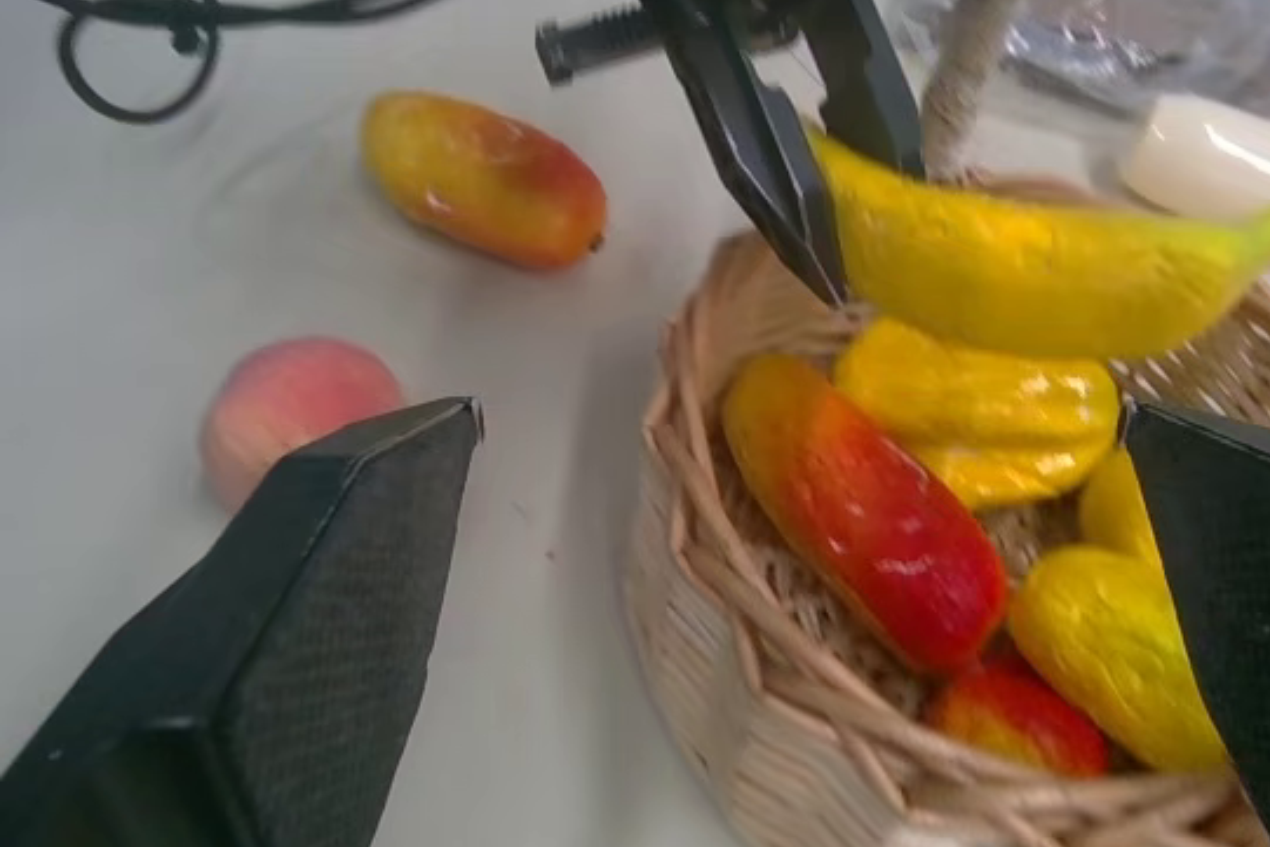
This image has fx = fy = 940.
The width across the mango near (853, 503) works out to 4.1 cm.
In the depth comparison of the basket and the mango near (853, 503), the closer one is the basket.
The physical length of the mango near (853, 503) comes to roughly 10.2 cm.
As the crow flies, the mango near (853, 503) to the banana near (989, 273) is 9.5 cm.
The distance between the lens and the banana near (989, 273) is 18.4 cm.
